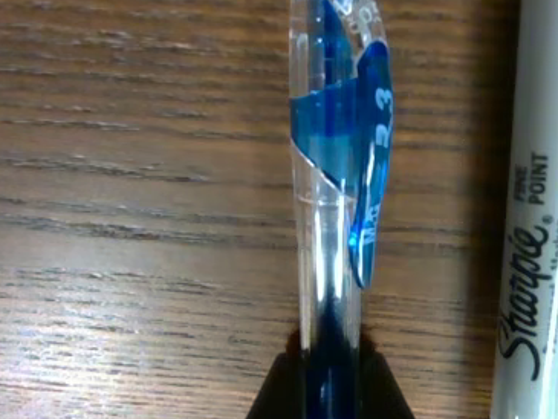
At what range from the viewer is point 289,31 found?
0.07 metres

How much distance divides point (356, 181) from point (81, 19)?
0.05 metres

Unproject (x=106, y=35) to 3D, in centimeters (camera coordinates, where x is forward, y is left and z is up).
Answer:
(8.1, 2.7, 2.7)

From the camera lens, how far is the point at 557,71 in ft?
0.21

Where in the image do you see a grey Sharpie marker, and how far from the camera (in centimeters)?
[552,187], 6.9 centimeters

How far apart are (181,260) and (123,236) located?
0.01m

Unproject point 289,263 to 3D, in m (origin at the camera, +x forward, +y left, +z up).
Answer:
(0.090, -0.002, -0.010)

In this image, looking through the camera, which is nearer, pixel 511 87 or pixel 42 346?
pixel 511 87

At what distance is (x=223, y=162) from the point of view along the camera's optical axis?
0.281 feet

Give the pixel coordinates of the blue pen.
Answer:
(338,155)

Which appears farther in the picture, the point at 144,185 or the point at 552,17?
the point at 144,185

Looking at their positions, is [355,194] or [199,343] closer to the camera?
[355,194]

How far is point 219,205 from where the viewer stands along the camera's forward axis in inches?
3.48

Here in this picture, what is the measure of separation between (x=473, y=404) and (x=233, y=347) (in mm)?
49

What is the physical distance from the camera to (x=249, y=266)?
92mm

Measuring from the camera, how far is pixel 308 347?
3.47 inches

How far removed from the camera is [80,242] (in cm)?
9.6

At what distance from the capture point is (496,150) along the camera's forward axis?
3.03 inches

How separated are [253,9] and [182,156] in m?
0.03
